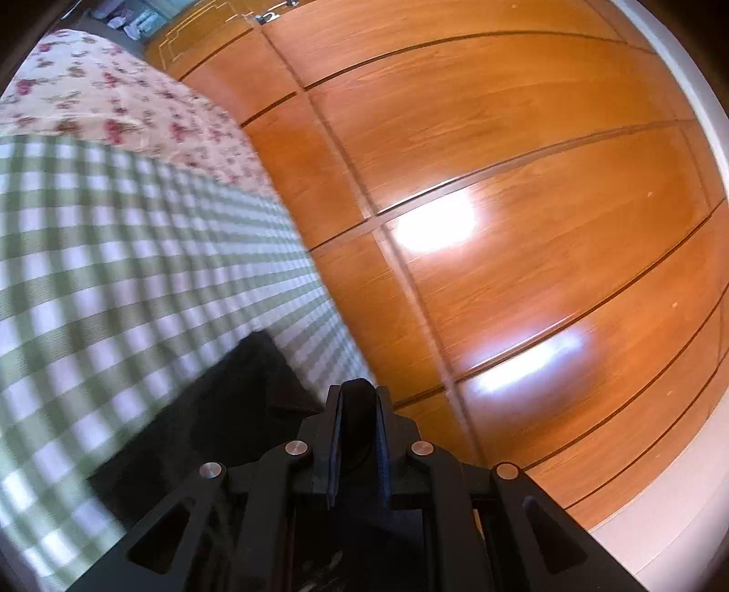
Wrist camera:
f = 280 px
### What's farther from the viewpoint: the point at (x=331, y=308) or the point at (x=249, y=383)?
the point at (x=331, y=308)

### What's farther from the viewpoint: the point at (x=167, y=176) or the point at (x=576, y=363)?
the point at (x=576, y=363)

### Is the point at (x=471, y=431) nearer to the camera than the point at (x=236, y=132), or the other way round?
the point at (x=236, y=132)

